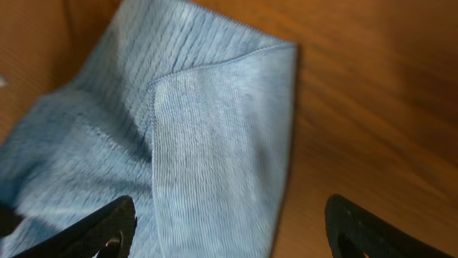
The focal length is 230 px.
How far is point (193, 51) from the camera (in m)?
0.203
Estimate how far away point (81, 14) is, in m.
0.224
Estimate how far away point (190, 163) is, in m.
0.194
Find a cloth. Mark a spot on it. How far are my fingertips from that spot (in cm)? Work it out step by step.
Where the fingertips would meet: pixel (226, 213), depth ~ 9.5 cm
Cloth: pixel (162, 129), depth ~ 20.1 cm
Forward = object depth - fingertip depth = 20.1 - 9.5 = 10.6 cm
Right of the fingertips ~ -5.5 cm
Down from the fingertips ~ -3.4 cm
Total distance = sqrt(forward**2 + right**2 + down**2) = sqrt(10.6**2 + (-5.5)**2 + (-3.4)**2) = 12.4 cm
